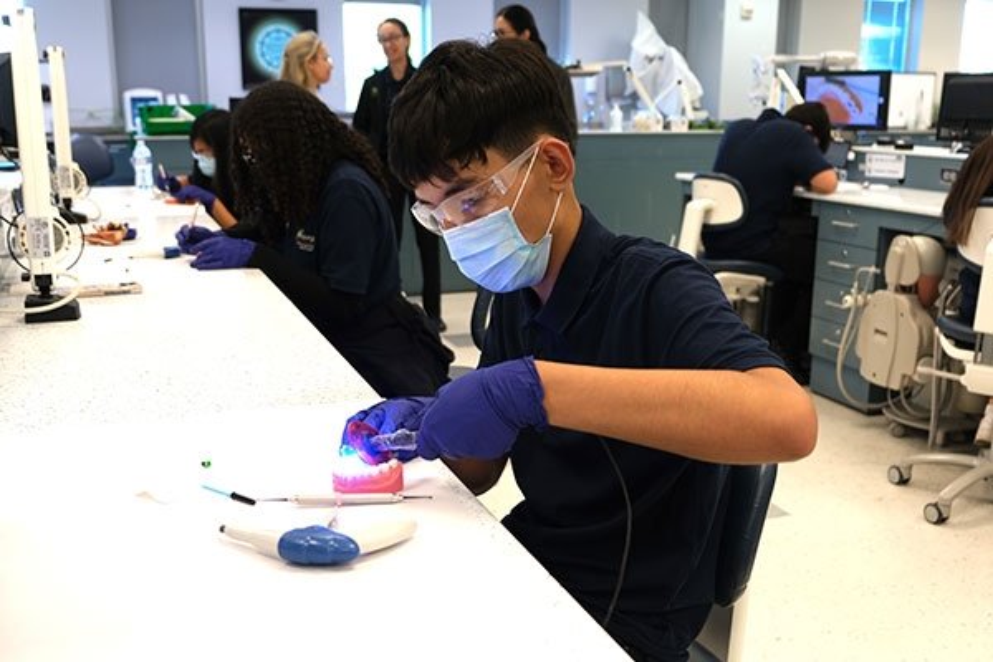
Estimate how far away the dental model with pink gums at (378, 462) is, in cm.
103.9
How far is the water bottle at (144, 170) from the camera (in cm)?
459.8
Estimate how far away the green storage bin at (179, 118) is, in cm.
499.6
